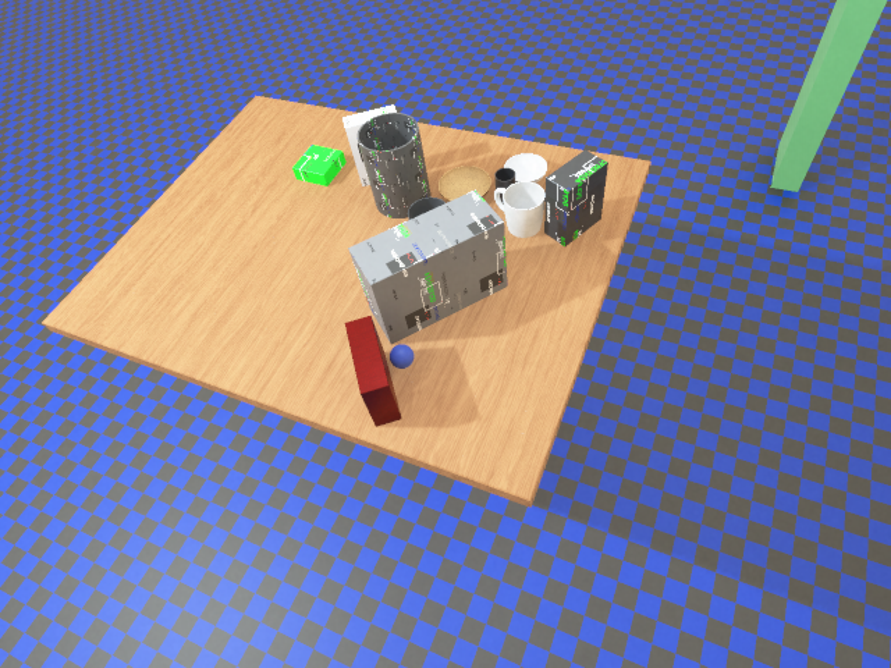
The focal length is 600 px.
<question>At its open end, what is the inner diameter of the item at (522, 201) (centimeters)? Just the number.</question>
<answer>7.2</answer>
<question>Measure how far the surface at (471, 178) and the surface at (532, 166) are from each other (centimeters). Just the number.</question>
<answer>12.6</answer>
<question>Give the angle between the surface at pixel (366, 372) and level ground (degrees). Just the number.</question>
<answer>0</answer>
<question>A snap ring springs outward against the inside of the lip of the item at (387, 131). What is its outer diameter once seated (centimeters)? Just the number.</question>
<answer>10.7</answer>
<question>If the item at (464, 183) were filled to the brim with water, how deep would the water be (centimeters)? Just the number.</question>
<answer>1.9</answer>
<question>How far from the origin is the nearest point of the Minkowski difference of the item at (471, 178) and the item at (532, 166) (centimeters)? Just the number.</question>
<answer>3.0</answer>
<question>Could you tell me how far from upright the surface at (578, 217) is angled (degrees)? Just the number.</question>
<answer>0</answer>
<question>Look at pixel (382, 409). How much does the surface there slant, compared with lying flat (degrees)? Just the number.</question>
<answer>90</answer>
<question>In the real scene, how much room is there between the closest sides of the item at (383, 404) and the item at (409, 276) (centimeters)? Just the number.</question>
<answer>1.8</answer>
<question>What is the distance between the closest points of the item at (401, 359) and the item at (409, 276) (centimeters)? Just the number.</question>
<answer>2.5</answer>
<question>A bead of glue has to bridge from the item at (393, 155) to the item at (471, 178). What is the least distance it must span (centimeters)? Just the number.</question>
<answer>1.8</answer>
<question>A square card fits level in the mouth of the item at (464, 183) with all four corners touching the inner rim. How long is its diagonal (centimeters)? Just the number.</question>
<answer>10.2</answer>
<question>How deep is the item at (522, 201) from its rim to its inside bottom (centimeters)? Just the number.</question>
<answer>7.2</answer>
